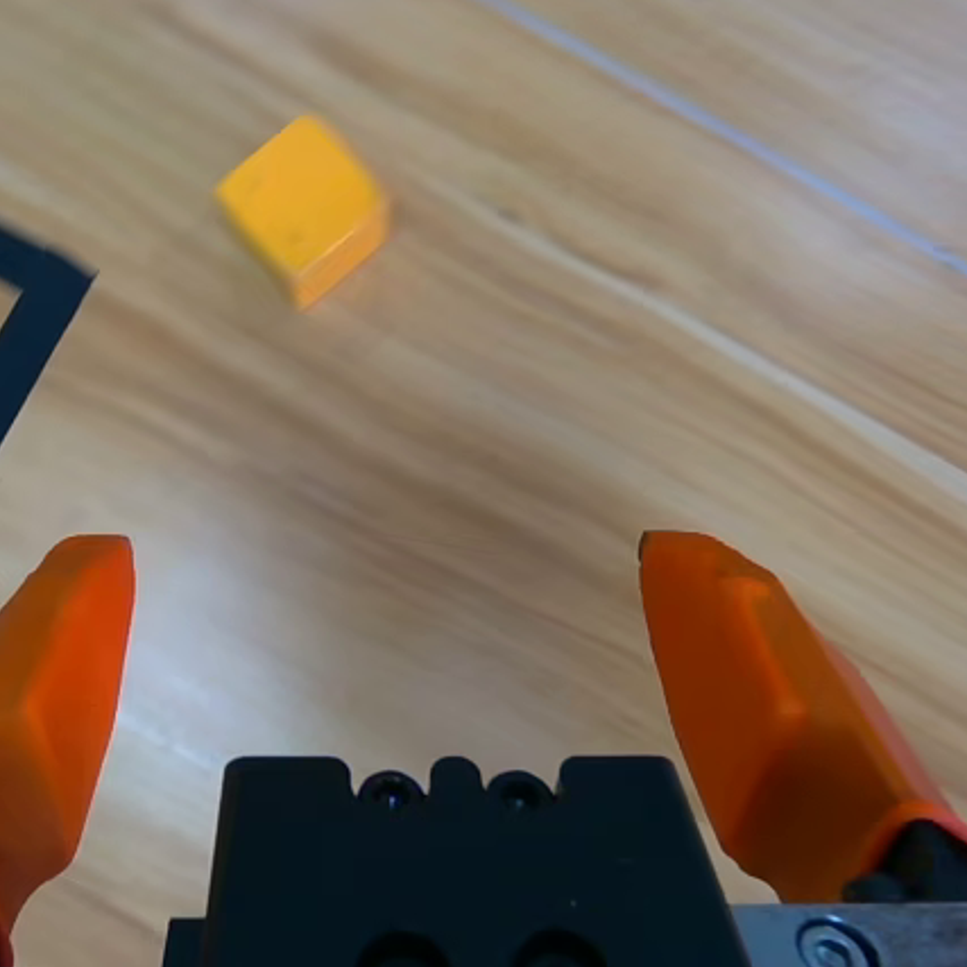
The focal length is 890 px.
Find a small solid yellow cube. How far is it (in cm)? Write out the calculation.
Location: (300, 200)
Edges: (261, 148), (355, 266)
Size in pixels = √((355 − 261)² + (266 − 148)²) = 151 px
Physical size ≈ 4.8 cm
Depth = focal length × physical size / size in pixels = 890 × 4.8 / 151 = 28.3 cm
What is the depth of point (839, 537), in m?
0.318
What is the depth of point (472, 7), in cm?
31.5
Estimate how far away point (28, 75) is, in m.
0.310
